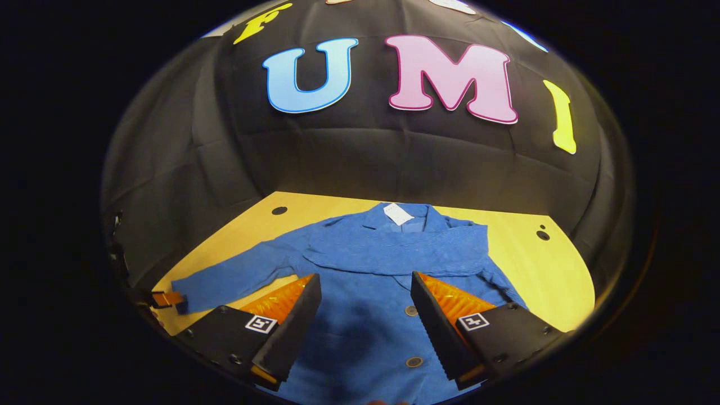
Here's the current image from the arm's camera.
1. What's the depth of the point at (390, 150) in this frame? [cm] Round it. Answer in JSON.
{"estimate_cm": 48}
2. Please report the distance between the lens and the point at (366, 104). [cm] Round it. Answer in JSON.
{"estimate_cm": 41}
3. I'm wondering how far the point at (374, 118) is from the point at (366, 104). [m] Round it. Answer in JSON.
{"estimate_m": 0.05}
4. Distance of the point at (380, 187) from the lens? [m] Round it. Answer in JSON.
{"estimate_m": 0.56}
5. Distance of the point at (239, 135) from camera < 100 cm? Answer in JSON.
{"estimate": true}
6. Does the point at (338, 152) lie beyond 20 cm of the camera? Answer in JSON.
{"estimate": true}
